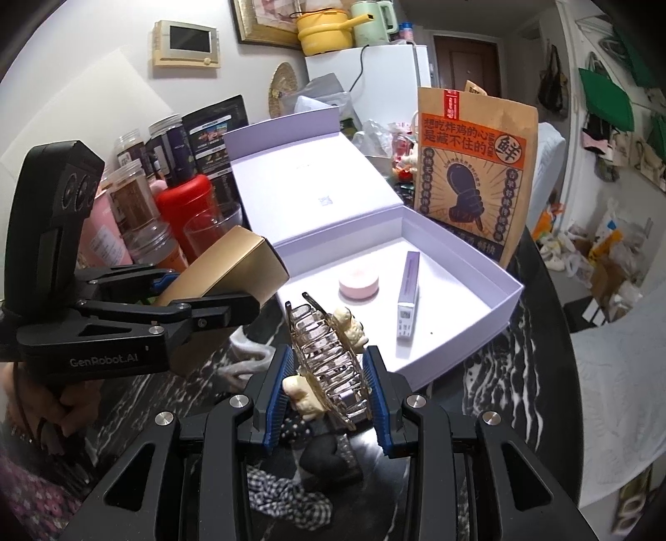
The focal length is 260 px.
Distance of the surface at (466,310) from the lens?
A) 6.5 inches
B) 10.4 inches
B)
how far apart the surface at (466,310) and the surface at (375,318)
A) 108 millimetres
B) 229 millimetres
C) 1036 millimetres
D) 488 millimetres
A)
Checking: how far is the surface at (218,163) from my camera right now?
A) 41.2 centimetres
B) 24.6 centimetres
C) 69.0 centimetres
A)
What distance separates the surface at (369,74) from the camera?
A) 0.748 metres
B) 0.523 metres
A)
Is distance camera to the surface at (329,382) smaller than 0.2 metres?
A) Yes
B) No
A)
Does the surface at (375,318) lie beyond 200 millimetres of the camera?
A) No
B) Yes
B)
